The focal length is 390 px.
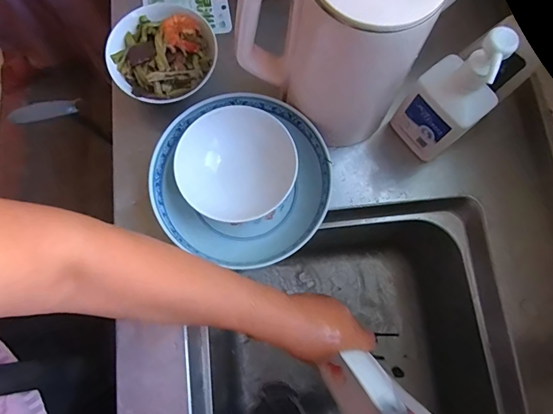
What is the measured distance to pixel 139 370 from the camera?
48.9 centimetres

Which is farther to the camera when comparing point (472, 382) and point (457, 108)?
point (472, 382)

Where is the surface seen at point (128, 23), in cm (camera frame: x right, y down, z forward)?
(-20.9, -25.9, 55.0)

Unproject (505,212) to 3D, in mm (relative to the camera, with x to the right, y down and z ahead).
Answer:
(371, 9, 628)

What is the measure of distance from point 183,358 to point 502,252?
43.9 cm

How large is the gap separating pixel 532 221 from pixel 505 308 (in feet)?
0.557

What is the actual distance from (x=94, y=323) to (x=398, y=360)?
1.683 ft

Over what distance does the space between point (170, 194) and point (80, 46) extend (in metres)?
1.068

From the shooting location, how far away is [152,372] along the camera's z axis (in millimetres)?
490

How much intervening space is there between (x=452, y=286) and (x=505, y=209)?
0.525ft

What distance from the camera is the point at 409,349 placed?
2.327 ft

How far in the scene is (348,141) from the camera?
0.551m

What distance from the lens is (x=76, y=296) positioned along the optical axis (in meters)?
0.296

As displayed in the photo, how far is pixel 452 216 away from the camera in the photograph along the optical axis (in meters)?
0.553

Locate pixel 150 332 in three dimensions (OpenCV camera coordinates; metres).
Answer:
(-0.161, 0.161, 0.496)

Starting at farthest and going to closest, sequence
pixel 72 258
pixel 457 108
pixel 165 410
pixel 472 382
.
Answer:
pixel 472 382
pixel 165 410
pixel 457 108
pixel 72 258

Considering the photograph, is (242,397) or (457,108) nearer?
(457,108)

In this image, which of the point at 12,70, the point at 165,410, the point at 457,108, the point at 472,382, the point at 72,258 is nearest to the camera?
the point at 72,258

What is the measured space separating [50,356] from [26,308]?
0.271 metres

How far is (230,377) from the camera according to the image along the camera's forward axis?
26.93 inches

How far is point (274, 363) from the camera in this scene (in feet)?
2.240

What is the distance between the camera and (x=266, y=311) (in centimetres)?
38.2

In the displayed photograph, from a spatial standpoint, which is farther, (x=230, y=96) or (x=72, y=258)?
(x=230, y=96)
